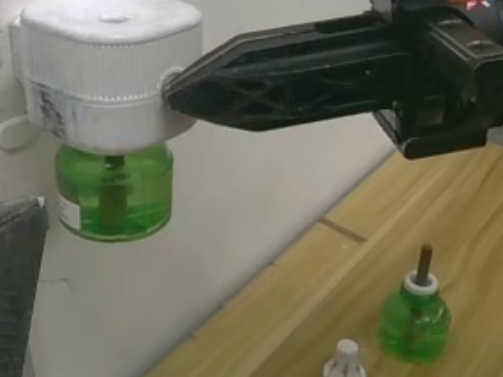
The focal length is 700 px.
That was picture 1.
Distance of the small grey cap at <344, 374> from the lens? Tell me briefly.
39.7 centimeters.

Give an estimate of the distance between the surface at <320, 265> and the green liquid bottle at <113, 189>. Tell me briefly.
Looks like 31.5 centimeters.

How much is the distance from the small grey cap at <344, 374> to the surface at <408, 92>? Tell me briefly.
About 23.4 centimeters, straight-line.

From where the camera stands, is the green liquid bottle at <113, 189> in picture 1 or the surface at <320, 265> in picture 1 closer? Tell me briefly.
The green liquid bottle at <113, 189> in picture 1 is nearer the lens.

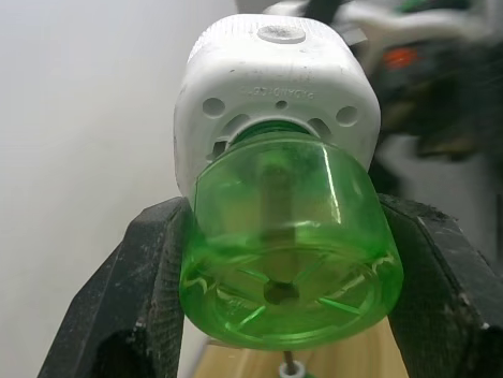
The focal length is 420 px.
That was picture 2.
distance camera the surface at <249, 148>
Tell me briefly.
The camera is 8.5 centimeters from the surface at <249, 148>.

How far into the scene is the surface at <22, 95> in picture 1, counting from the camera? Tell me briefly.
Somewhere near 24.5 centimeters.

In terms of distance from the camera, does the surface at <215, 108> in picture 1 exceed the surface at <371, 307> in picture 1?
no

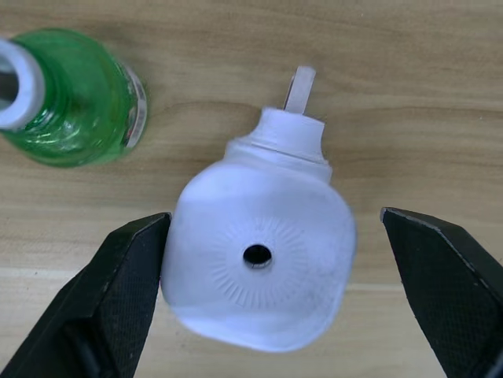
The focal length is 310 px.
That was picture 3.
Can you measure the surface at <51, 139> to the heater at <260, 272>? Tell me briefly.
The distance is about 6.7 centimeters.

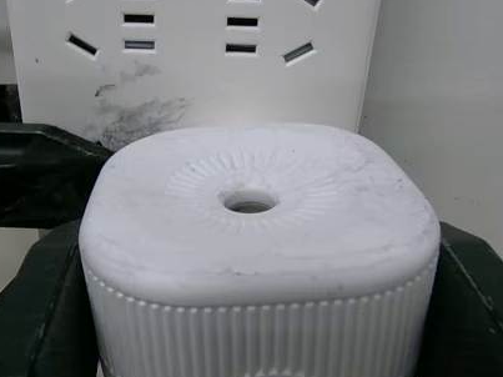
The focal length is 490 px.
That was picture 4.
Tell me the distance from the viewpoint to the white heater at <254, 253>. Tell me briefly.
The depth is 6.7 centimeters.

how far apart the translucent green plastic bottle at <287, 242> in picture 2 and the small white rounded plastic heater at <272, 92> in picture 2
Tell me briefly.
I'd say 4.0 centimeters.

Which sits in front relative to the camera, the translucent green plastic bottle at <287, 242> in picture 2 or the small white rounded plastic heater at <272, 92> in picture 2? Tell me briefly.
The translucent green plastic bottle is closer.

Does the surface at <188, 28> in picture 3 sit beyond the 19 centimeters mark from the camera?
no

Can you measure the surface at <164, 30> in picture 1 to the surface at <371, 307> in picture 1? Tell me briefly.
Looks like 31.4 centimeters.

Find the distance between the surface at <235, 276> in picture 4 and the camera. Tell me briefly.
I'd estimate 6.3 centimeters.

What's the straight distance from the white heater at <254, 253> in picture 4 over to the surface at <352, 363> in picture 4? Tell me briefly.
Approximately 2.1 centimeters.

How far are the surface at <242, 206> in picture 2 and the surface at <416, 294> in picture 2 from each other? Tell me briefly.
Close to 3.4 centimeters.

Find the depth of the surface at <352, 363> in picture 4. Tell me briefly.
The depth is 7.0 centimeters.

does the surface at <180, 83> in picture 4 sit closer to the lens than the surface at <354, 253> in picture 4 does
no

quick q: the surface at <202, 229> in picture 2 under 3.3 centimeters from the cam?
no

